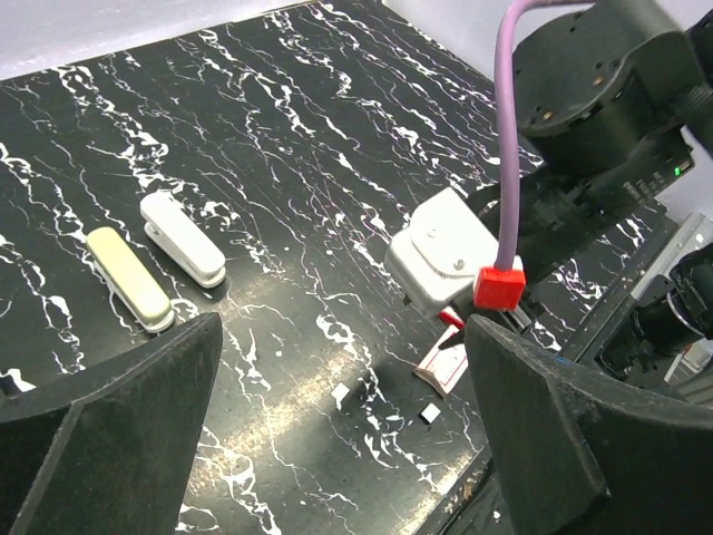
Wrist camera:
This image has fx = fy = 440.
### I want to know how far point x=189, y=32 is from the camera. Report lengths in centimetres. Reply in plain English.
The distance between the camera and point x=189, y=32 comes out to 68.3 cm.

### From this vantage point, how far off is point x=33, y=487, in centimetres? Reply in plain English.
Point x=33, y=487 lies at roughly 6.2 cm from the camera.

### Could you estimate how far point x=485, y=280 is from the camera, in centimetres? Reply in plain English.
Looking through the camera, point x=485, y=280 is about 18.2 cm away.

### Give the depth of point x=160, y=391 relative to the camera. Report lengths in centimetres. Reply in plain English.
Looking through the camera, point x=160, y=391 is about 10.1 cm away.

